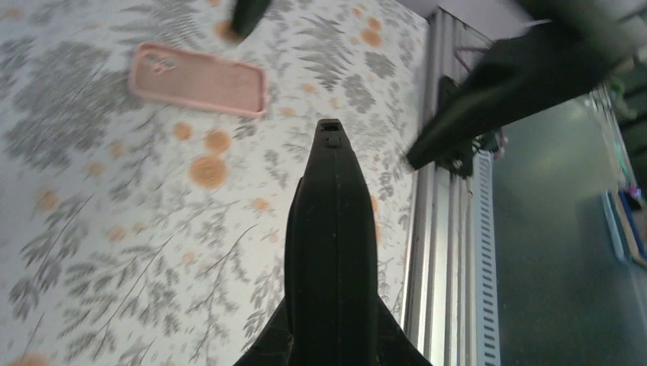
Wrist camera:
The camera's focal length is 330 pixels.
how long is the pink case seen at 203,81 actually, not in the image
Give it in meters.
About 0.156 meters, I think.

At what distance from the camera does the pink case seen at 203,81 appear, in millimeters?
It's roughly 401 millimeters from the lens.

